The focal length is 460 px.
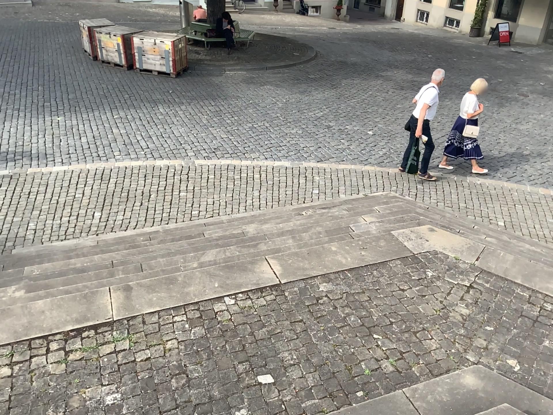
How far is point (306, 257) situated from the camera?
3762mm

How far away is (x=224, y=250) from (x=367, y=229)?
139 centimetres

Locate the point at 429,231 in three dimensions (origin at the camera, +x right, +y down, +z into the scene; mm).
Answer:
(1424, 211, 4129)

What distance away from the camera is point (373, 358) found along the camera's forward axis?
2.81 meters

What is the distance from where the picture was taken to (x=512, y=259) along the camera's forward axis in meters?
3.74

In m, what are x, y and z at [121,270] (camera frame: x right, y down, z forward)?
(-1.32, 0.54, 4.00)

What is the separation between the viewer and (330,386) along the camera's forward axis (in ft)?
8.54

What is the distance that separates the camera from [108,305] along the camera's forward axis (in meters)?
3.13

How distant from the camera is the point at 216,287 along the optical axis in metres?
3.35

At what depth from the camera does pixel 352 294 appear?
10.9ft

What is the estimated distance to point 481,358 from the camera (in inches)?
111

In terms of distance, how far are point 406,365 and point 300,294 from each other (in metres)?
0.88

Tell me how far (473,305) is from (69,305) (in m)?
2.82

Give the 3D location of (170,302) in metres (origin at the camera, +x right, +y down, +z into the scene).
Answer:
(-0.69, 0.65, 3.14)

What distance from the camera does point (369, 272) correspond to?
3.56 metres

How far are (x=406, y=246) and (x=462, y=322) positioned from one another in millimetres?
922
